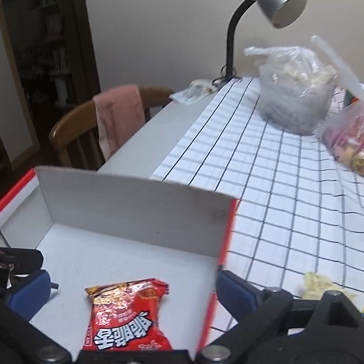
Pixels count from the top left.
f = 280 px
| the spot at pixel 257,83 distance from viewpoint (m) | 0.9 |
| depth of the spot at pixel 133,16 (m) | 1.0 |
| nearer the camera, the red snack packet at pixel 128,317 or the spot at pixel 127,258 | red snack packet at pixel 128,317 |
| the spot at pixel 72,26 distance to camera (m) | 2.2 |
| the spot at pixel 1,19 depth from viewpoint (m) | 1.4 |
